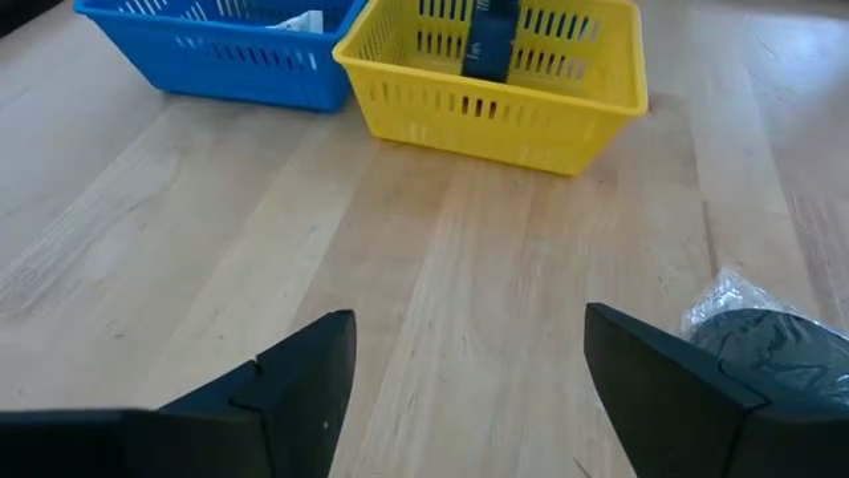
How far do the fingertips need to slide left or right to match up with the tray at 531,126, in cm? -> I need to move sideways to line up with the tray at 531,126, and the move is 4.2 cm to the right.
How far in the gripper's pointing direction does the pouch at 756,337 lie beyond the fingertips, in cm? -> The approach depth from the fingertips to the pouch at 756,337 is about 6.2 cm.
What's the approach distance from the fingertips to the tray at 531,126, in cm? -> The gripper's remaining advance to be level with the tray at 531,126 is 13.2 cm.
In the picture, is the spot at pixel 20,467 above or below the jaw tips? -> The spot at pixel 20,467 appears below the jaw tips in the picture.
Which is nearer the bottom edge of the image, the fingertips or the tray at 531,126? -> The fingertips are closer to the bottom edge than the tray at 531,126.
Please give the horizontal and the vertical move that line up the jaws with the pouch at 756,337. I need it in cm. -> Before approaching the pouch at 756,337, the arm must first move 13.1 cm to the right and 4.5 cm down.
